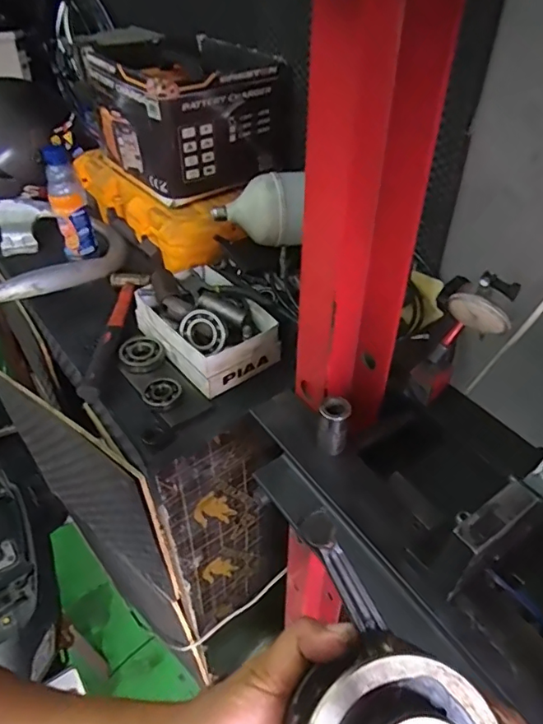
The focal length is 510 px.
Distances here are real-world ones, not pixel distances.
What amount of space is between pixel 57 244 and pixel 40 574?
2.147 ft

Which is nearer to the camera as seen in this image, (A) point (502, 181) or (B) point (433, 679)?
(B) point (433, 679)

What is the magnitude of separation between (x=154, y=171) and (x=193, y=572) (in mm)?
731

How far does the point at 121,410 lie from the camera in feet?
2.508

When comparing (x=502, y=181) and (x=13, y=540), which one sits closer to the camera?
(x=502, y=181)

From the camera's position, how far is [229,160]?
0.958 metres

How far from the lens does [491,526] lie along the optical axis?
1.143 ft

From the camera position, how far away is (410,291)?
0.897 meters

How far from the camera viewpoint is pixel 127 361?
30.54 inches

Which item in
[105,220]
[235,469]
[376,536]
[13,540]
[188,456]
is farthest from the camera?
[105,220]

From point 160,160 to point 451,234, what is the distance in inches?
20.87

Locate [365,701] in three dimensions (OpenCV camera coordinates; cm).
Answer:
(4.4, 15.9, 24.1)

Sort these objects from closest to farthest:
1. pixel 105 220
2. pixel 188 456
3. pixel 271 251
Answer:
pixel 188 456 → pixel 271 251 → pixel 105 220

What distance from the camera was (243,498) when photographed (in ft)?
2.804

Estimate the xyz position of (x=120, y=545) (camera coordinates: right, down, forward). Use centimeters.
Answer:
(-28.4, 34.4, 96.5)

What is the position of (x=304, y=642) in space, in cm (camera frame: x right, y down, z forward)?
(1.8, 14.7, 27.0)

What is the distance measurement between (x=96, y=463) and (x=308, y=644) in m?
0.561

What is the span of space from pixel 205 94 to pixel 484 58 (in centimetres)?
43.5

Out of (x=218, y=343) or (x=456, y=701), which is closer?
(x=456, y=701)

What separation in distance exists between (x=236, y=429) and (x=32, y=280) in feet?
1.437

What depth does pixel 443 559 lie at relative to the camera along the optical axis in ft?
1.325

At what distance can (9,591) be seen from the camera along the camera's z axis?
0.952 m

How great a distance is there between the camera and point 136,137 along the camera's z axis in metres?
0.943
